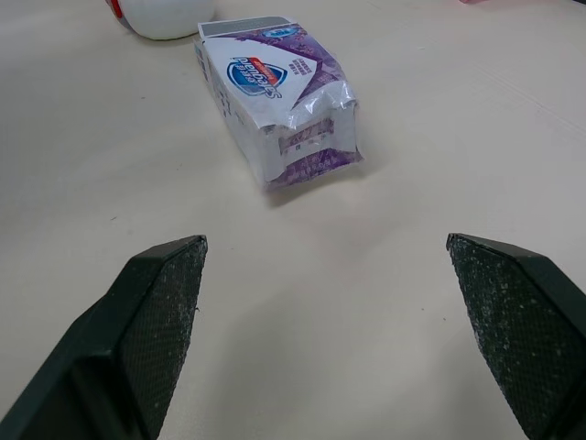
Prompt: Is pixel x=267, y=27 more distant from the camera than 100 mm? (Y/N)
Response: Y

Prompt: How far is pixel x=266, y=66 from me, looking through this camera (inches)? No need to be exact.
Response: ~7 in

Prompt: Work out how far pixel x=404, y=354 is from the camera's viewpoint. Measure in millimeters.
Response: ~113 mm

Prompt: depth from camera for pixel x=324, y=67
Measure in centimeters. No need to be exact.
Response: ~17 cm

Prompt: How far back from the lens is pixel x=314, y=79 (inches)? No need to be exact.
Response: ~6 in

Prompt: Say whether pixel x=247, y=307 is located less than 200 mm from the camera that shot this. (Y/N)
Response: Y

